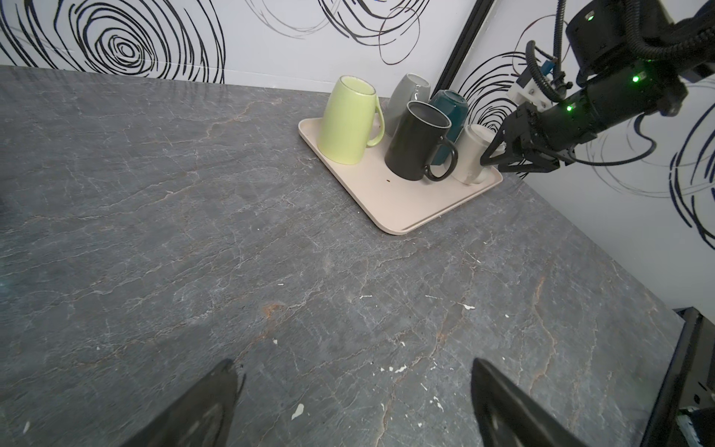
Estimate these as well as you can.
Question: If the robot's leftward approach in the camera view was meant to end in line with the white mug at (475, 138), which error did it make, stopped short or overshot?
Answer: overshot

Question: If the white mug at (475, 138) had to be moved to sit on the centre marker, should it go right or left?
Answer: left

